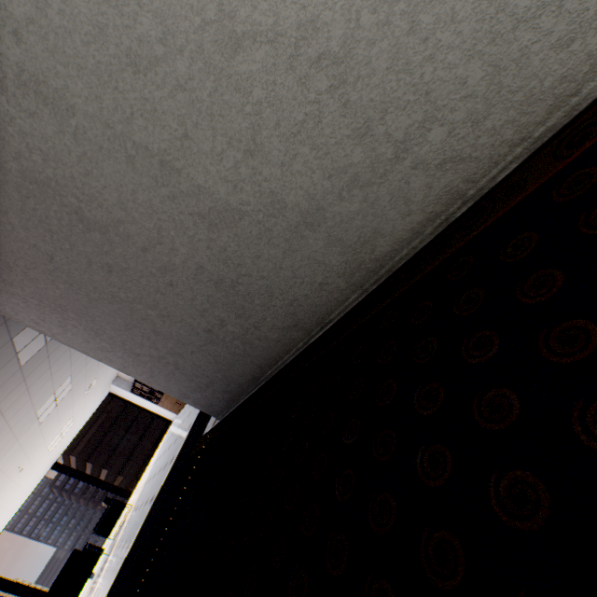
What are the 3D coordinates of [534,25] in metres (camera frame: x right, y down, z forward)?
(0.82, -0.95, 1.03)

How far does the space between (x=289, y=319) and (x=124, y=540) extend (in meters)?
7.18

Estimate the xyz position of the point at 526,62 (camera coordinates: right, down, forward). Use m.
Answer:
(0.84, -0.87, 1.10)

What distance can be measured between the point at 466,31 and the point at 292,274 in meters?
1.41

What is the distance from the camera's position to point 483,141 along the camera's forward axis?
4.23ft

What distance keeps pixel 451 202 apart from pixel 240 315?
1.71 m

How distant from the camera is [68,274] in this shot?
2658 mm

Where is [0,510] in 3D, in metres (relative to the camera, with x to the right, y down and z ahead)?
(-8.11, 5.78, 8.12)

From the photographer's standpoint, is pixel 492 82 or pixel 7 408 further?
pixel 7 408

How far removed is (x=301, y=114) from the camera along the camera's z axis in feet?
4.54

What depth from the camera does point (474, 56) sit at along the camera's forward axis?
1.12 metres

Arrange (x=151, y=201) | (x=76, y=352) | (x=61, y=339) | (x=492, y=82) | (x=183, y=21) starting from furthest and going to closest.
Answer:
(x=76, y=352), (x=61, y=339), (x=151, y=201), (x=183, y=21), (x=492, y=82)

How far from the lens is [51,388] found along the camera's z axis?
6.57m

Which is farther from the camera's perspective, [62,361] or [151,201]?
[62,361]

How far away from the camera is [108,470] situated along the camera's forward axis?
54750mm

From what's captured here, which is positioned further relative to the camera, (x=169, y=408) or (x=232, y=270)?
(x=169, y=408)

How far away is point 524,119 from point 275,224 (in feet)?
4.08

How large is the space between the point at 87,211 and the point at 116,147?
2.07 ft

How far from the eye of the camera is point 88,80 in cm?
151

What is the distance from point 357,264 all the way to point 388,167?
0.60 meters

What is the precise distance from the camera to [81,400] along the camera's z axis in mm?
9477

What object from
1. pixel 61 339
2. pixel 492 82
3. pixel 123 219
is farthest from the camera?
pixel 61 339

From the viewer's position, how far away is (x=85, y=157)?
1.81 m
